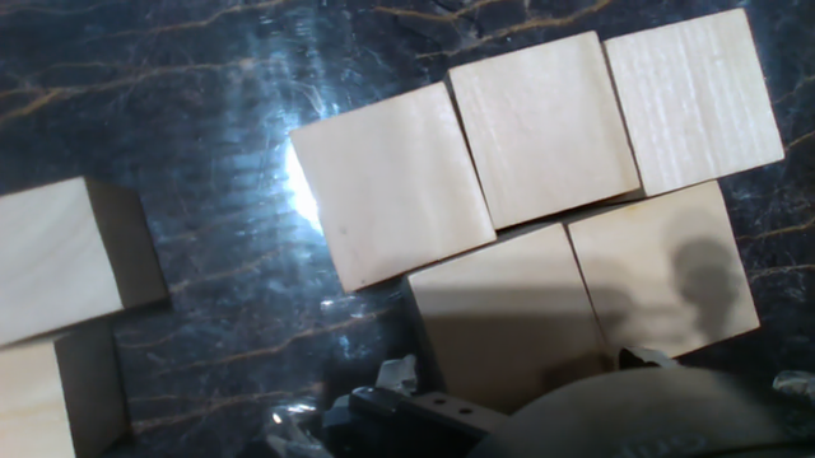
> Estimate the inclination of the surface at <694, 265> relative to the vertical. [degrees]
About 90 deg
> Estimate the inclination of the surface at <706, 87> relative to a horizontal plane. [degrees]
About 1 deg
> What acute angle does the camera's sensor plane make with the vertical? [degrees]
About 85 deg
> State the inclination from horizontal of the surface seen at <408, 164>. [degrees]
About 0 deg
